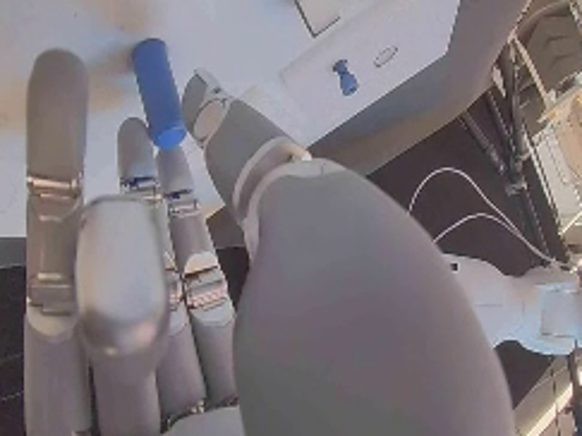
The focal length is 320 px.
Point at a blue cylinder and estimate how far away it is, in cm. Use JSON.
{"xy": [152, 68], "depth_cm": 13.1}
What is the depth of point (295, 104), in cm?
26.2
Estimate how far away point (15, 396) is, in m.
0.489
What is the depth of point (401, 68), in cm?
29.3
